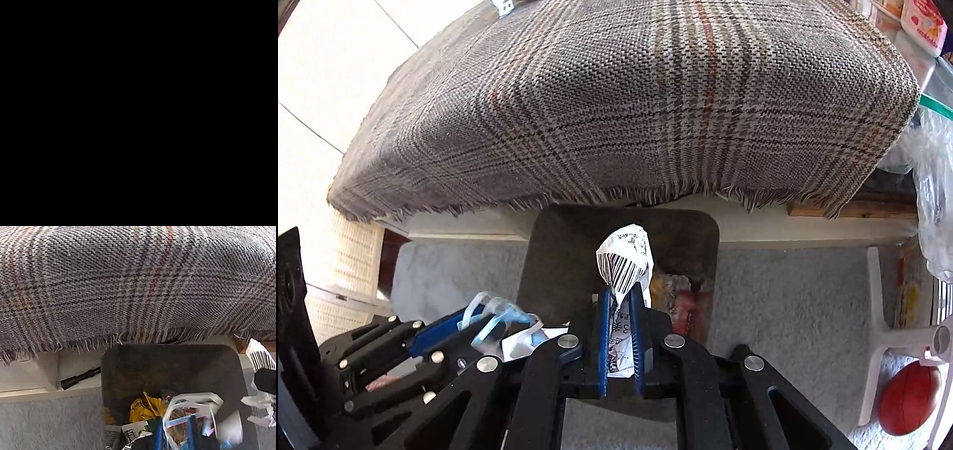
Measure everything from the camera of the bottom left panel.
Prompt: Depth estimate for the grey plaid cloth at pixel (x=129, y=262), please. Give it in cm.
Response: 14.8

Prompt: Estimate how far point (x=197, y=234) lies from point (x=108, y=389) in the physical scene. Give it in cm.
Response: 18.7

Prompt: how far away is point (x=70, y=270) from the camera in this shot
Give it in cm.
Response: 14.5

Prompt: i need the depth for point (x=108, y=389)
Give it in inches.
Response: 8.9

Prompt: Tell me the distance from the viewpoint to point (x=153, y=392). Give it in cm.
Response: 37.8

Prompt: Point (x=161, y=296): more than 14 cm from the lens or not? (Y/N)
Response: Y

